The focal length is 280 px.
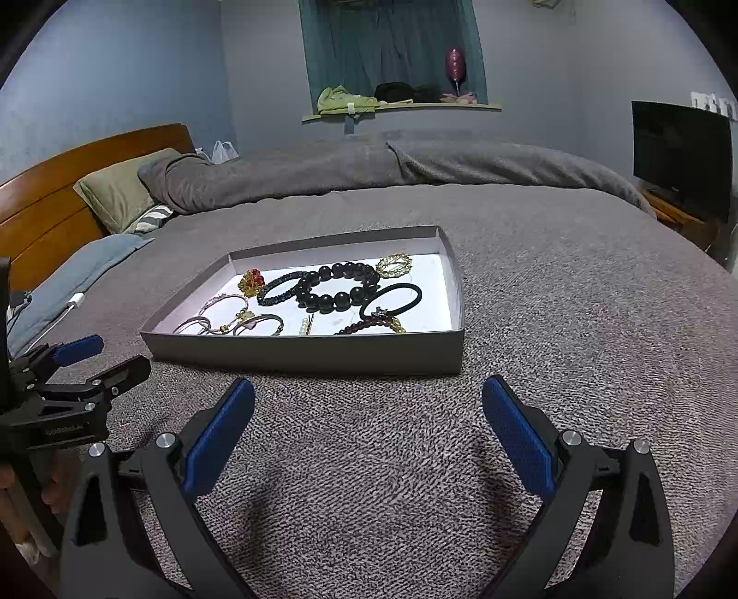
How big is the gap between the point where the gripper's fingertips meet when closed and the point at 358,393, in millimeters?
46

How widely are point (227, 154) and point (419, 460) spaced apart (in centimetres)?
237.7

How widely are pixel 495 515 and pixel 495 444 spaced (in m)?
0.039

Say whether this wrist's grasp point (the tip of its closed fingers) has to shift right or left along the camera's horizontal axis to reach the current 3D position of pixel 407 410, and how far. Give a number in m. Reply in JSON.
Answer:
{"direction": "right", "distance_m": 0.023}

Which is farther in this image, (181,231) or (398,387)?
(181,231)

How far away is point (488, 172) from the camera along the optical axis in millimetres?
647

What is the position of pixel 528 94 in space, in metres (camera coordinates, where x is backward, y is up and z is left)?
(-1.551, 1.692, -1.330)

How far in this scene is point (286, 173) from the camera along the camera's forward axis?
0.805 meters

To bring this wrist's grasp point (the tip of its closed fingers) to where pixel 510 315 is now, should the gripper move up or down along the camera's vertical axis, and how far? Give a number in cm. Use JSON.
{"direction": "up", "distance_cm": 2.6}

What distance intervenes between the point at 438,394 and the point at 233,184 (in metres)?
0.992

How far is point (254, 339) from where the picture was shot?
181 millimetres

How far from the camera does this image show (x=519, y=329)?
195mm

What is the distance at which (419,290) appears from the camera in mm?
261

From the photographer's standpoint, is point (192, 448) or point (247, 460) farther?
point (247, 460)

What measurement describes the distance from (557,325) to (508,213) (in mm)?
325

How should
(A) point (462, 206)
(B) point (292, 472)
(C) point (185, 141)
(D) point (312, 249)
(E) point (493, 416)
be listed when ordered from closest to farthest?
(E) point (493, 416) < (B) point (292, 472) < (D) point (312, 249) < (A) point (462, 206) < (C) point (185, 141)

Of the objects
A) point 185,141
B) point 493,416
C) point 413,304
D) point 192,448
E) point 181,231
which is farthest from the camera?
point 185,141

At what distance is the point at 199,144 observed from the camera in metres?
1.621

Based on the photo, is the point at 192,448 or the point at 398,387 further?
the point at 398,387

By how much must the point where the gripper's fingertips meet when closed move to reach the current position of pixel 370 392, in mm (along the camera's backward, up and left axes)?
(-40, -19, -2)

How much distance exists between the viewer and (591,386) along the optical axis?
134mm

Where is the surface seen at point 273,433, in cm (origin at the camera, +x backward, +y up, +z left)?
(-15.0, -7.8, 5.4)

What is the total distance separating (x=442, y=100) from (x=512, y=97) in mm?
636

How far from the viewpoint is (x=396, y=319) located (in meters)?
0.223

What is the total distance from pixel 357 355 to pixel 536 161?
0.768 metres

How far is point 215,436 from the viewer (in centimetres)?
7.5

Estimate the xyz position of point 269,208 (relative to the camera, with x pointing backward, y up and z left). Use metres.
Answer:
(-0.708, 0.253, 0.259)
